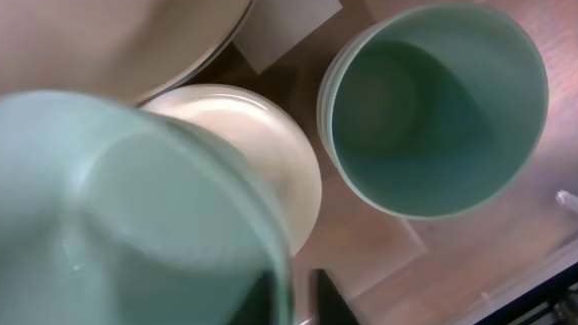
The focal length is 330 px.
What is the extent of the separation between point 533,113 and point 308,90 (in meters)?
0.145

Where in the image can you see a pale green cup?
[103,220]

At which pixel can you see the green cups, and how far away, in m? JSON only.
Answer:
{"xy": [427, 98], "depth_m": 0.181}

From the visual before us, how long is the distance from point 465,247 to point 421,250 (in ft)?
0.127

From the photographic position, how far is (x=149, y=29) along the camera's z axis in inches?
7.41

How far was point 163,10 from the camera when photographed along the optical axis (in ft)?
0.628

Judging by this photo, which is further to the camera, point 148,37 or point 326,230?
point 326,230

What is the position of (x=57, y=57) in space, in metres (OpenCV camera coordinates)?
(-0.124, -0.056, 0.178)

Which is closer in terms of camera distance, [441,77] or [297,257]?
[441,77]

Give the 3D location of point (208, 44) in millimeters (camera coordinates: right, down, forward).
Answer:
(-37, -54, 152)

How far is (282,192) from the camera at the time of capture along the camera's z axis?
8.33 inches

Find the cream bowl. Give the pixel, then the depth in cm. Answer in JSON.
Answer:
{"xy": [266, 139], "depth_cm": 20.5}

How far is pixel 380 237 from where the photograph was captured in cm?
26.8

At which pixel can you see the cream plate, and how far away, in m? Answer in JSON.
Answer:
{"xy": [125, 37], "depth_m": 0.189}

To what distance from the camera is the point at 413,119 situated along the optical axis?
194mm

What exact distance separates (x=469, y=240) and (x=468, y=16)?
8.66 inches

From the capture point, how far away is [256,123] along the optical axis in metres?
0.201

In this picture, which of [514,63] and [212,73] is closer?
[514,63]

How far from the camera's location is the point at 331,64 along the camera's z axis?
0.741 feet

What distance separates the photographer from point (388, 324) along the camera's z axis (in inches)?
11.49

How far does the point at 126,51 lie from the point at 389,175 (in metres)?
0.157
